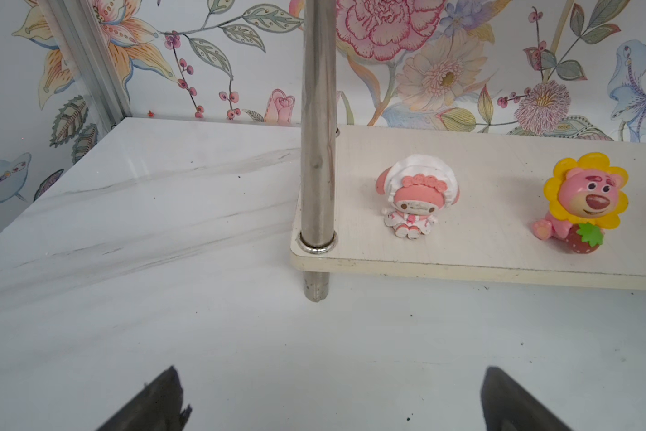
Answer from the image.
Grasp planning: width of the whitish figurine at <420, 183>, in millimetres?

That'd be about 45 mm.

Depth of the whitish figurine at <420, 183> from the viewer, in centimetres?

20.8 cm, roughly.

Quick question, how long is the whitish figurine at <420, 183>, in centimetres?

Somewhere around 6.4 cm.

